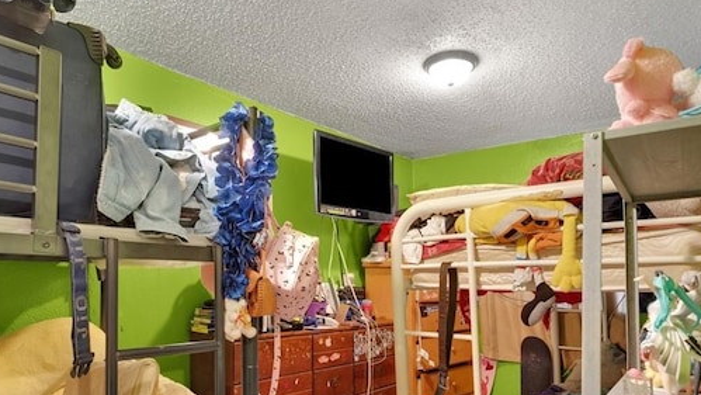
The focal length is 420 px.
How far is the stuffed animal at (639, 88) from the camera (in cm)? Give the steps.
Endpoints: (637, 37), (637, 125)
Actual size ~ 22.0 cm
Size in pixels = 125 - 37 = 88 px
Depth = focal length * actual size / size in pixels = 420 * 22.0 / 88 = 105.0 cm
